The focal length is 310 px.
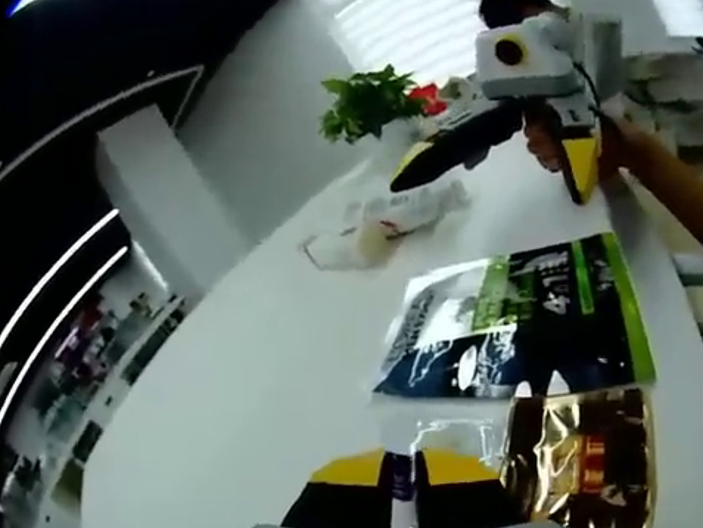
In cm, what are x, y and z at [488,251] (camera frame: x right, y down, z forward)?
(10.9, -1.2, 23.3)

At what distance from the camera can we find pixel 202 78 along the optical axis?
286.8cm

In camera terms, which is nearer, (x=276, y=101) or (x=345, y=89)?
(x=345, y=89)

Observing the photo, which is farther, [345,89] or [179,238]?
[179,238]

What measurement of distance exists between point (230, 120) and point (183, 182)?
0.874 metres

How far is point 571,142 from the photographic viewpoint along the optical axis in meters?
0.140

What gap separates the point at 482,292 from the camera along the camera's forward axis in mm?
191

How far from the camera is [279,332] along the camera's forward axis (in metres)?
0.346

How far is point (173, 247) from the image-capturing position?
257.3 centimetres

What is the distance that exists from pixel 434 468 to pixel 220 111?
12.404 feet

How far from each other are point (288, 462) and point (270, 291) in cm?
37.4

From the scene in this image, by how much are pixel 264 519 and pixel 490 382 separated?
0.154 metres

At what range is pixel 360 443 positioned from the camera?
150 millimetres

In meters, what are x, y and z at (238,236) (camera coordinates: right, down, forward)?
(-1.165, -0.301, 3.054)

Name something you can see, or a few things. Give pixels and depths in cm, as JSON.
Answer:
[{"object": "white table", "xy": [266, 378], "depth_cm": 27.6}, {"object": "gold packet", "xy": [590, 466], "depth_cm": 6.9}]

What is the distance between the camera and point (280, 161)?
306.0 cm

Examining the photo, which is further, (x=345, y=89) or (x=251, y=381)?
(x=345, y=89)

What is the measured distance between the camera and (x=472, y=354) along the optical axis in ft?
0.507
